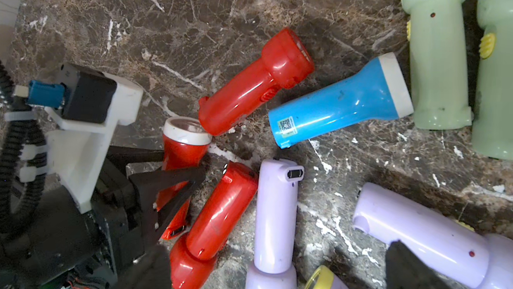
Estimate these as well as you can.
Relative to the jaws, the side-to-side position of the whole blue flashlight at pixel (339,101) is 1.9 inches right.
Along where the gripper points, the separation between its tips and the whole blue flashlight at pixel (339,101) is 5.0 inches.
